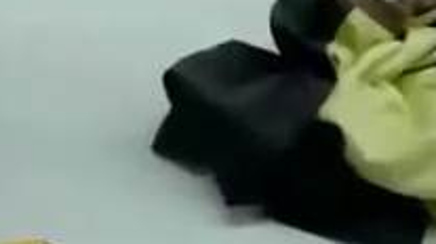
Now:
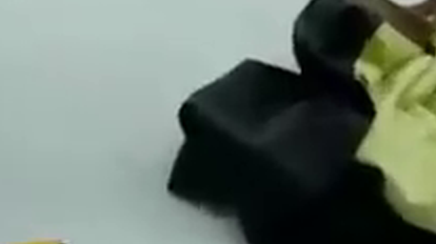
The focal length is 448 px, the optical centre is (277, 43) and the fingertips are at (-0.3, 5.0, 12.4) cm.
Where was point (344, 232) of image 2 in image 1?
[308, 190]
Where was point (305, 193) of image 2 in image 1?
[274, 152]
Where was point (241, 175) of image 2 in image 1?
[214, 136]
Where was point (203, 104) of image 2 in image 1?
[184, 71]
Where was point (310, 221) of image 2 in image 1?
[278, 178]
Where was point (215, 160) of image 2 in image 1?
[194, 120]
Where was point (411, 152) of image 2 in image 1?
[374, 121]
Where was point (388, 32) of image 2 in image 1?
[360, 18]
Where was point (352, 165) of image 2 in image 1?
[315, 123]
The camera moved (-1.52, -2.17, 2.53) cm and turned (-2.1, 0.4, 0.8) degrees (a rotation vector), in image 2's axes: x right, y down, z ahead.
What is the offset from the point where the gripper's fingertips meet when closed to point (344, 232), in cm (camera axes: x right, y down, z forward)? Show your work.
Match in image 1: (308, 190)
Lens distortion: too large to triangulate
Depth ≈ 18.9 cm
Right of the camera ≈ 3.0 cm
Down from the camera ≈ 8.6 cm
Offset = (right, down, depth) - fingertips = (3.0, 8.6, 18.9) - (-0.3, 5.0, 12.4) = (3.3, 3.6, 6.5) cm
Between the fingers? no
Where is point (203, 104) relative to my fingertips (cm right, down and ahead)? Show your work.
Match in image 1: (184, 71)
Lens distortion: small
Corrected for the turn = (184, 71) rotated by (2.1, -0.4, -0.8) degrees = (181, 56)
Shift in y = 56 - 104 = -48 px
Pixels from centre = 56 - 43 = 13 px
Depth = (focal length · move down - pixels from centre · move ahead) / shift = (448 · (-2.17) - 13 · 2.53) / (-48) = (-972.16 - 32.89) / (-48) = -1005.05 / (-48) = 20.9 cm
Right of the camera = (x - centre x) · depth / focal length = (203 - 277) · 20.9 / 448 = -3.5 cm
Down from the camera = (y - centre y) · depth / focal length = (104 - 43) · 20.9 / 448 = 2.8 cm
Offset = (right, down, depth) - fingertips = (-3.5, 2.8, 20.9) - (-0.3, 5.0, 12.4) = (-3.2, -2.2, 8.5) cm
Between the fingers? no
